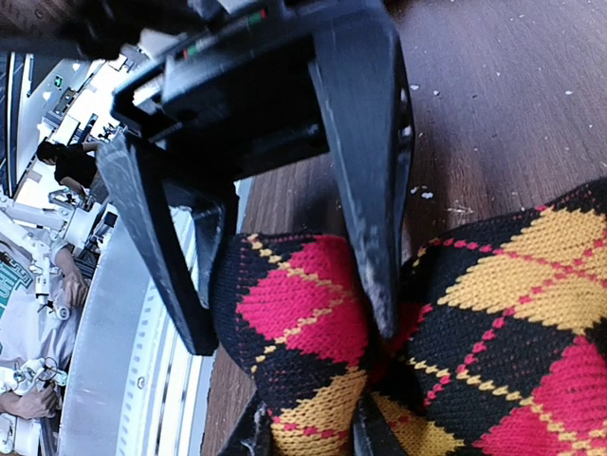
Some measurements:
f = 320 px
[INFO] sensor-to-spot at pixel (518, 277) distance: 0.062 metres
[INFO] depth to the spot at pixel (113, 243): 0.529 metres
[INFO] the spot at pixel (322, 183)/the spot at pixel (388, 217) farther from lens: the spot at pixel (322, 183)
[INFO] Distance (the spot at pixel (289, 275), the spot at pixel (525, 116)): 0.103 metres
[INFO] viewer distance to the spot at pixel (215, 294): 0.092 metres
